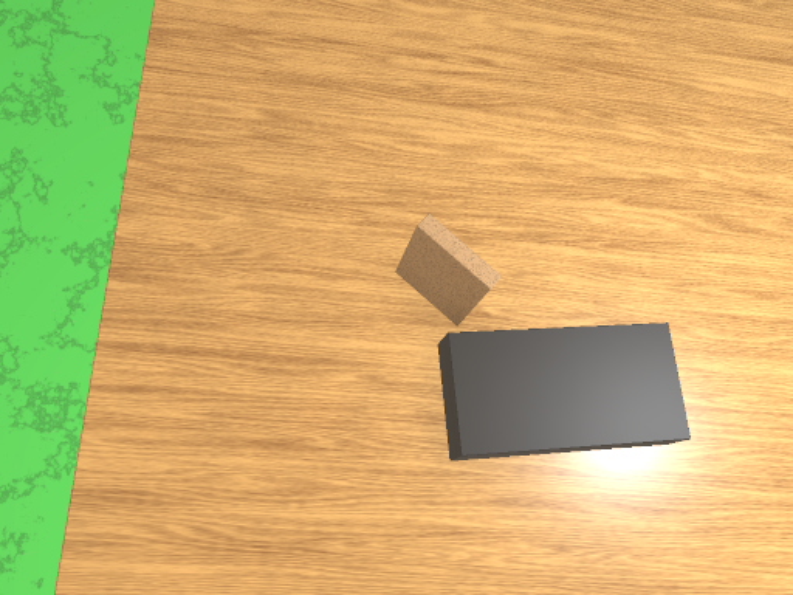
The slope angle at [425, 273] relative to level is 90 degrees.
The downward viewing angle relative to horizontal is 70 degrees.
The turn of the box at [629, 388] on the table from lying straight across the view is 5 degrees.
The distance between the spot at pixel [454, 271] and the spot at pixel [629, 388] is 24.1 cm.
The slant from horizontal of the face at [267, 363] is 0 degrees.
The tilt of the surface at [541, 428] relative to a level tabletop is 0 degrees.
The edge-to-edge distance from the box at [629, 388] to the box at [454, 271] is 2.0 cm.
